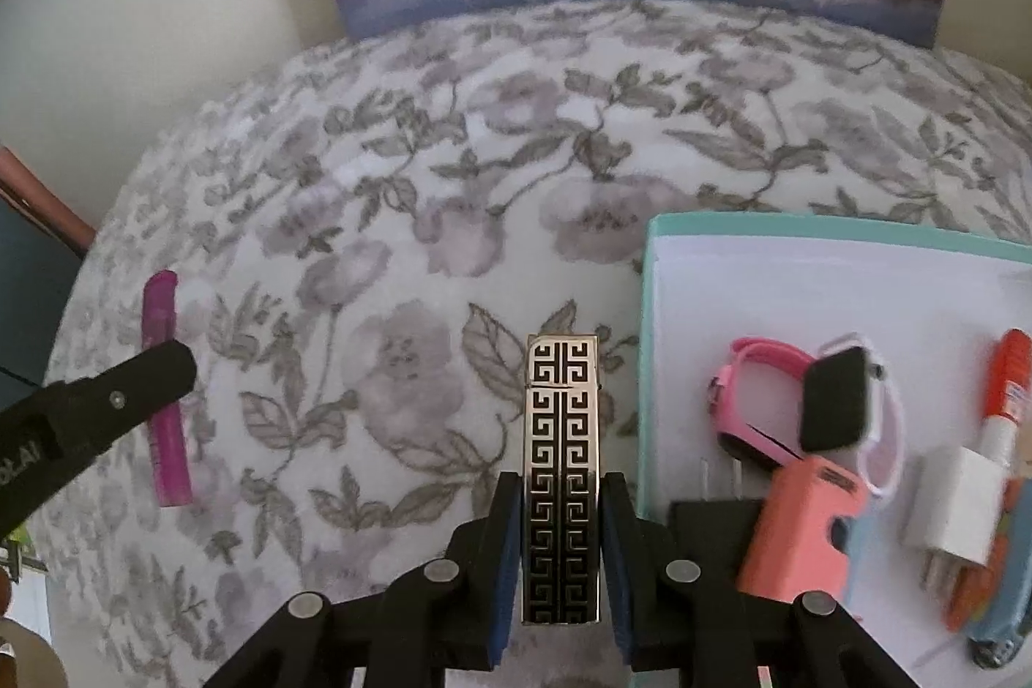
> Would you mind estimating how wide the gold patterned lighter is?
0.8 in.
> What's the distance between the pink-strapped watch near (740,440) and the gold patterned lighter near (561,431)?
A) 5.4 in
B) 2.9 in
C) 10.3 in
B
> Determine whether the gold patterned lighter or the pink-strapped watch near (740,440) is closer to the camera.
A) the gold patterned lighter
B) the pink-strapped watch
A
